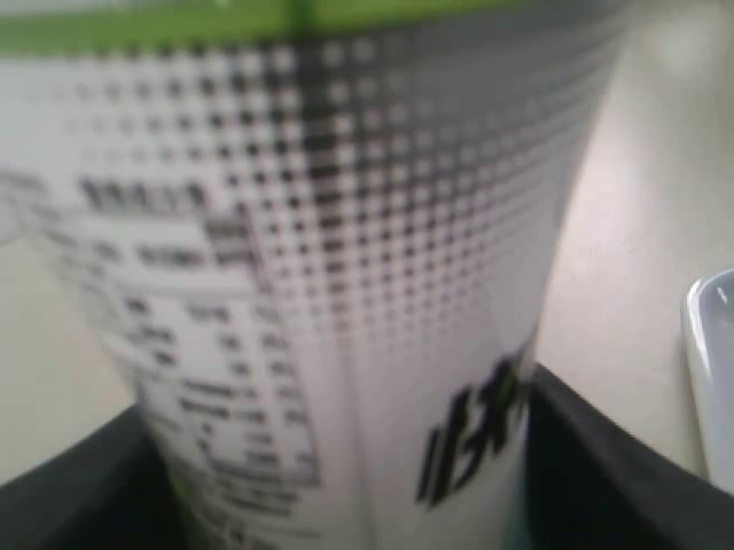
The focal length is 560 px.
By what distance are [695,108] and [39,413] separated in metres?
0.35

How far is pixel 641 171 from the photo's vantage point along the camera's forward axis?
274mm

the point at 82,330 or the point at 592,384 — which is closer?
the point at 592,384

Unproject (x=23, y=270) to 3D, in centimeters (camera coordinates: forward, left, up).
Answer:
(30.9, 18.5, -1.2)

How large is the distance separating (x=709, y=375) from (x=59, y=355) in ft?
0.79

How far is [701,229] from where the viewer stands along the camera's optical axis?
0.23m

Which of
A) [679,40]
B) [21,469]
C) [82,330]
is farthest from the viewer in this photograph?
[679,40]

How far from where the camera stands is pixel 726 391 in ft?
0.53

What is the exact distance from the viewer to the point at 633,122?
1.047 ft

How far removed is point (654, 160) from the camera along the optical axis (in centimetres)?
28.0

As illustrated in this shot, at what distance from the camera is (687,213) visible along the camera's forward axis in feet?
0.79

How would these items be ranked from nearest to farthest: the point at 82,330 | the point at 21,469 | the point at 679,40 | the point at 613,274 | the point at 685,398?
the point at 685,398
the point at 21,469
the point at 613,274
the point at 82,330
the point at 679,40

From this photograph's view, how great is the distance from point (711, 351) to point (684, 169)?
127 millimetres

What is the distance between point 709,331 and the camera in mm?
179

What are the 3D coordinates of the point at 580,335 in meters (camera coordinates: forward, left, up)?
(0.195, -0.074, -0.029)

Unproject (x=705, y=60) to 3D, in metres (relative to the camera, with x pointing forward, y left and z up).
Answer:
(0.372, -0.222, 0.124)

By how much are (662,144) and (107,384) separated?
282 millimetres

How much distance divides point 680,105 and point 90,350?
33.1 cm

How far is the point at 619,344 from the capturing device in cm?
18.9

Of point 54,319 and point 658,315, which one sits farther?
point 54,319

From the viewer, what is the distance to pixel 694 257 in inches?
8.55

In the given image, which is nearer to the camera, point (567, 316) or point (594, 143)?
point (567, 316)
